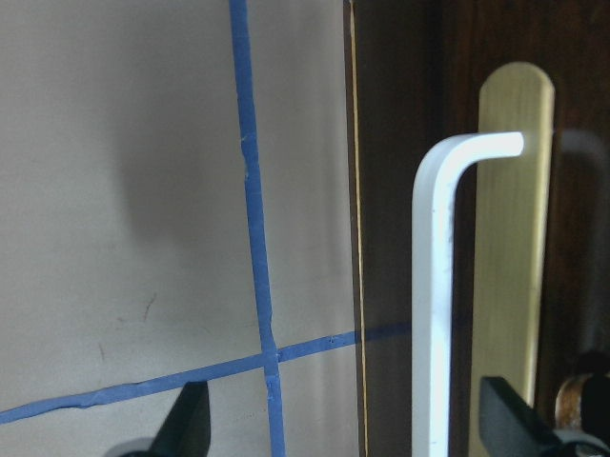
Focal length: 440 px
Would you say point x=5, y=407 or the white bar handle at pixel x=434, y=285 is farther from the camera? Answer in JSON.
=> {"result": "point x=5, y=407"}
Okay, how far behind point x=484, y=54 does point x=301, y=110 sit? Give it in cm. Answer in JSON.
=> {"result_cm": 12.1}
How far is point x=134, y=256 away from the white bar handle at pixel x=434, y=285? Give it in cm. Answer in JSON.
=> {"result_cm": 18.2}
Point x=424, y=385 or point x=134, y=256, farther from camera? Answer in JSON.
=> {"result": "point x=134, y=256"}
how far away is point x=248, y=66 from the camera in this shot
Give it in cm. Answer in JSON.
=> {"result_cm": 25.8}
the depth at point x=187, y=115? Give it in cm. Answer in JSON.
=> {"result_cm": 25.2}
